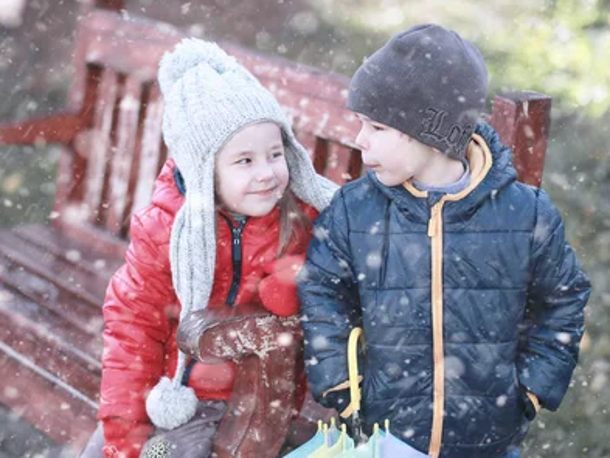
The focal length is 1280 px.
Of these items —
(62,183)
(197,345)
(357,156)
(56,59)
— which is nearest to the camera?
(197,345)

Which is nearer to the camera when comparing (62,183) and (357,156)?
(357,156)

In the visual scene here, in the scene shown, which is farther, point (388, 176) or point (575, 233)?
point (575, 233)

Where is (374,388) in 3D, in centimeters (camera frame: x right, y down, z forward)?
(16, 37, 292)

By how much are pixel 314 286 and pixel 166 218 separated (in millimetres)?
416

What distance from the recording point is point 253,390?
9.59 feet

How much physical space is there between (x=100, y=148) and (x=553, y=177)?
2809 millimetres

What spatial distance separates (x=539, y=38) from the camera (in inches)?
320

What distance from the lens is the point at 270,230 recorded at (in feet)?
10.3

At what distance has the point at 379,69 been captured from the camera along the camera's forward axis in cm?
285

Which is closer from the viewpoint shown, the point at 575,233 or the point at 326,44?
the point at 575,233

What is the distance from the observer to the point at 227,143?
3.02 m

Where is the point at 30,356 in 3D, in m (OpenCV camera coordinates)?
(-0.90, 0.42, 4.18)

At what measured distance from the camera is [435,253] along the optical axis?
2864 mm

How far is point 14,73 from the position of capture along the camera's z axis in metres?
9.78

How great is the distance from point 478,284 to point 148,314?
796mm

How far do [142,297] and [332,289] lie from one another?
0.47 meters

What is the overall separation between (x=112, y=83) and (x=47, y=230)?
648 mm

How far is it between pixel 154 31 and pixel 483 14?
4.94 m

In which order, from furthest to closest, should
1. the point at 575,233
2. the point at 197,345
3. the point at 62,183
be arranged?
the point at 575,233 > the point at 62,183 > the point at 197,345

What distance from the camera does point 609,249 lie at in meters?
6.08

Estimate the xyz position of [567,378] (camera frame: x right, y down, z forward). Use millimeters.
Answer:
(618, 351, 2992)

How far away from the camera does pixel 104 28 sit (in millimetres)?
5082
